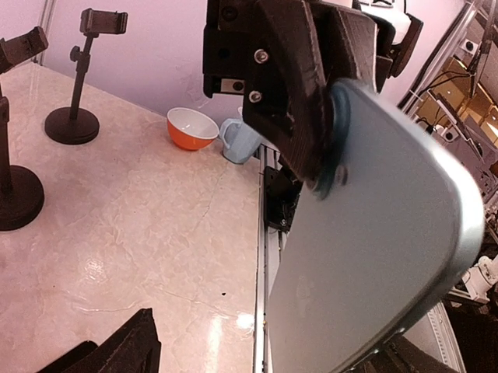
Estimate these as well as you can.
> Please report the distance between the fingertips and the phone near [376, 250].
62 millimetres
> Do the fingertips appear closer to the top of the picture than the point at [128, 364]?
yes
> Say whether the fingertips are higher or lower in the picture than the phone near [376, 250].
lower
